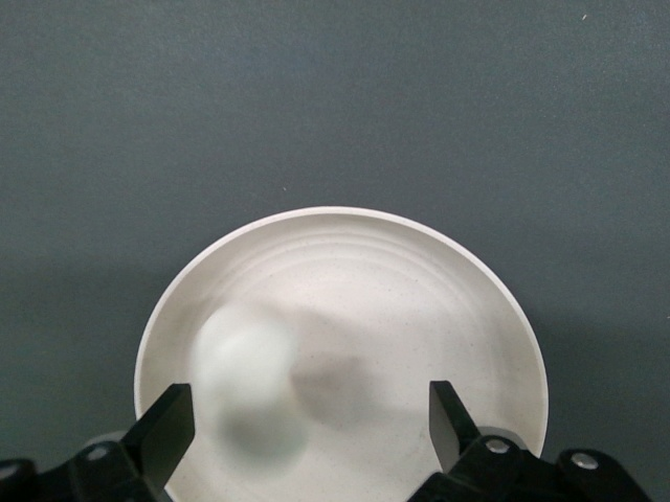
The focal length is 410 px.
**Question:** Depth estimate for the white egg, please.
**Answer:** Around 21.3 centimeters.

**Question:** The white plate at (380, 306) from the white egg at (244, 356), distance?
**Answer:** 7.6 centimeters or so.

